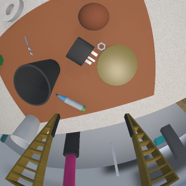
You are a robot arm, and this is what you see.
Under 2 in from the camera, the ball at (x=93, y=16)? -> Nope.
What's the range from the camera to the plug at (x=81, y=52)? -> 5.9 in.
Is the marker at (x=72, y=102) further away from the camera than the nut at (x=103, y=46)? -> Yep.
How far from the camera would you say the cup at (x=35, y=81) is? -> 6.8 in.
